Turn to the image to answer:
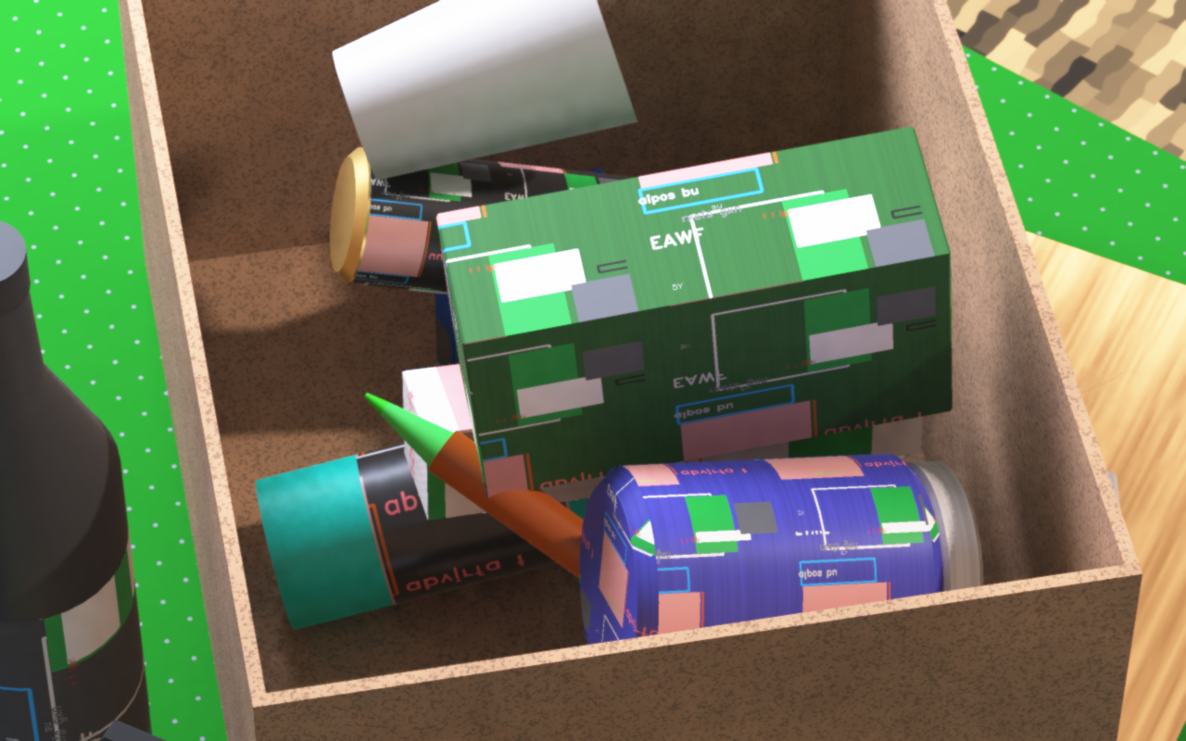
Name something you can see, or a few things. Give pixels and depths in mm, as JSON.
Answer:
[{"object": "box", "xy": [700, 310], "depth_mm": 1590}]

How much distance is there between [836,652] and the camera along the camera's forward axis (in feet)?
5.02

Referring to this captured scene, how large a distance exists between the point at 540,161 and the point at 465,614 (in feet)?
0.71

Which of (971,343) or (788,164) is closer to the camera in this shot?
(788,164)

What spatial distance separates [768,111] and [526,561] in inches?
10.08

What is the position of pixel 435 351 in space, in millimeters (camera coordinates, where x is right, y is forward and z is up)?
(-65, 1880, 8)

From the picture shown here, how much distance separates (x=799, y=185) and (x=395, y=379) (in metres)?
0.31

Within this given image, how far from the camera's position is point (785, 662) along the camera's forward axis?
1.53 m

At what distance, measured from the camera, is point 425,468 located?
1.68 metres

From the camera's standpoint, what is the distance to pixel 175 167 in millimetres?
1868

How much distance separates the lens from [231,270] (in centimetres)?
190.9

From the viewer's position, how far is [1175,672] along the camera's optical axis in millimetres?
1778

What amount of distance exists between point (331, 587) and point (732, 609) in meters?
0.23

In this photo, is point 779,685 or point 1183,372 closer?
point 779,685

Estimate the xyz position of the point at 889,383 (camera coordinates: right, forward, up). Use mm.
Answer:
(107, 1644, -4)

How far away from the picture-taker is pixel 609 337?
5.226ft

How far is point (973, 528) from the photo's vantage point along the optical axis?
62.94 inches

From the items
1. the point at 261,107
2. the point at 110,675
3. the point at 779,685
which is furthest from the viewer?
the point at 261,107
